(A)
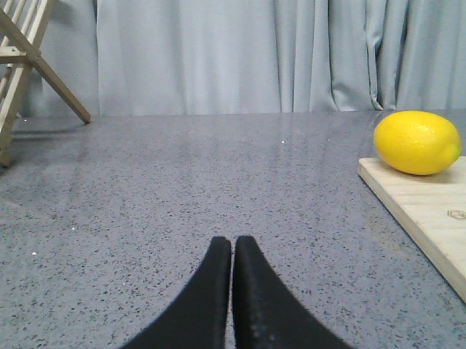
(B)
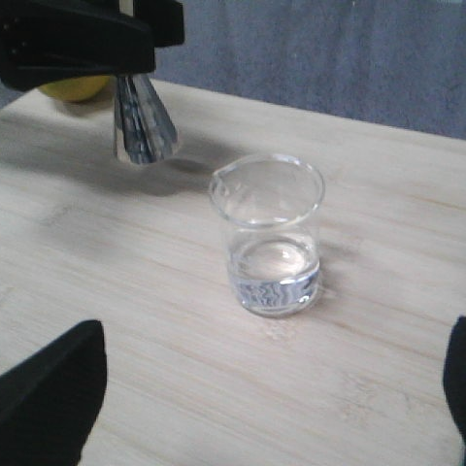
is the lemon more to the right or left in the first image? right
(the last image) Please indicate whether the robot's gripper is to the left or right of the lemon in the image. right
